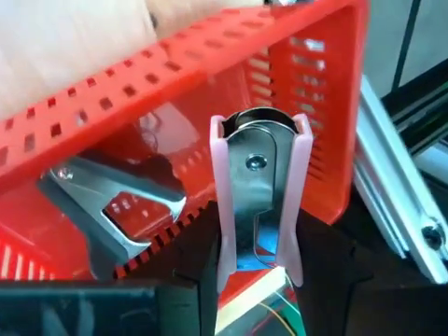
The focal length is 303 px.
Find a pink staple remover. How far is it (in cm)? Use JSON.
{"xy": [255, 178], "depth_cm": 7.6}
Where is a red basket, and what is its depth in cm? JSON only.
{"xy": [64, 103], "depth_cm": 9.1}
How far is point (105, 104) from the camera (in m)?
0.077
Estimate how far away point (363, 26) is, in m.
0.094
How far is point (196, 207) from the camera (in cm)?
18.0
